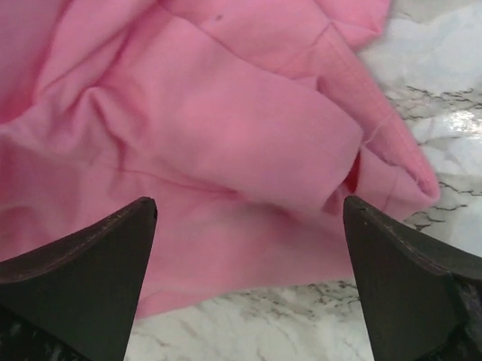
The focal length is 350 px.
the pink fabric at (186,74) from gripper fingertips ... 0.088 metres
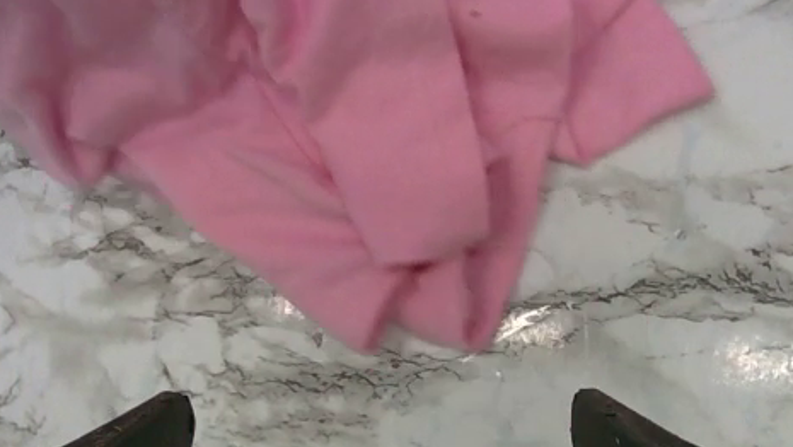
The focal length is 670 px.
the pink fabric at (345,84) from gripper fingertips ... 0.158 metres
